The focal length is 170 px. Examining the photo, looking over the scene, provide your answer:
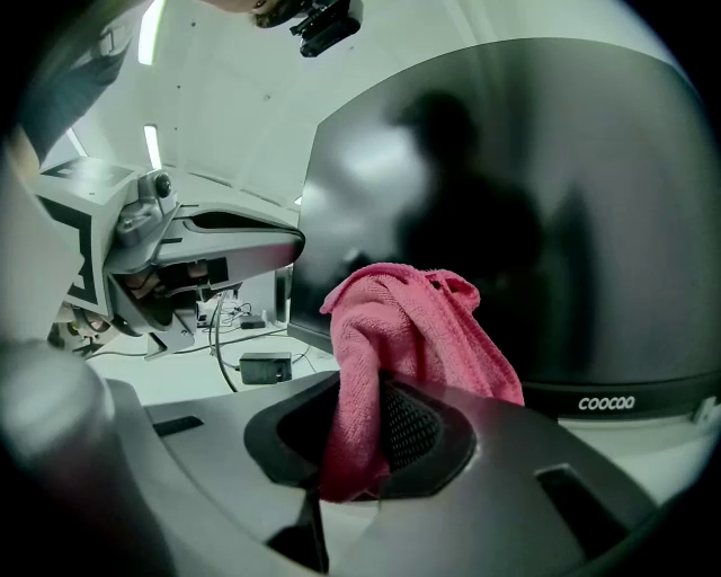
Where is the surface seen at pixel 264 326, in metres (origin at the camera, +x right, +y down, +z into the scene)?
(-0.375, 0.140, 0.608)

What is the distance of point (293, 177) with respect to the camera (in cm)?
333.2

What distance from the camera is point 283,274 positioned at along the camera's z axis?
672 millimetres

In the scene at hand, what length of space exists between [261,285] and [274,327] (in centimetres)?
22.7

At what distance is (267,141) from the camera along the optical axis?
221.5 cm

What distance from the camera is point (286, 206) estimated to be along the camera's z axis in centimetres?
461.1

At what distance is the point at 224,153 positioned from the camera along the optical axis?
228.5 cm

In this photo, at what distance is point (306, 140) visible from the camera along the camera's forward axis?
2.31 metres

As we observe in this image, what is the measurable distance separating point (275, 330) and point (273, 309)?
120 millimetres

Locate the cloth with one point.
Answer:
(410,338)

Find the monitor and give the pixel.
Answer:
(530, 225)

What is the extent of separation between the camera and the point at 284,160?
276.0cm

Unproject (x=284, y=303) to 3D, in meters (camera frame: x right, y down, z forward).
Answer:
(-0.316, 0.056, 0.674)

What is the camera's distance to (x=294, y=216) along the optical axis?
4966 mm
